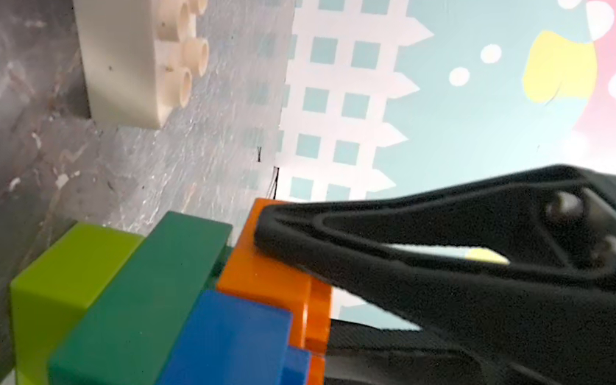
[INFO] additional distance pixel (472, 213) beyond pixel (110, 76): 0.045 m
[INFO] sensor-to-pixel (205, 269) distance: 0.118 m
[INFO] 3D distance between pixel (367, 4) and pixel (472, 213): 0.510 m
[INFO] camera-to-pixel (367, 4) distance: 0.621 m
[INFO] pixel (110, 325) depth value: 0.091 m
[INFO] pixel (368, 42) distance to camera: 0.636 m
